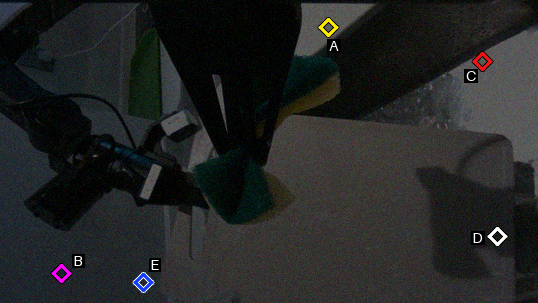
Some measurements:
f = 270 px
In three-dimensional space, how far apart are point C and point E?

Best guess: 76.3 cm.

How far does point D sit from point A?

~34.8 cm

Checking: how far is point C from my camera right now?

Roughly 39.9 cm from the viewpoint.

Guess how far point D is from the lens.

Its depth is about 35.2 cm.

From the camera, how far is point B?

54.5 cm, roughly.

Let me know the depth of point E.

Point E sits about 61.4 cm away.

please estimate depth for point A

Maybe 35.8 cm.

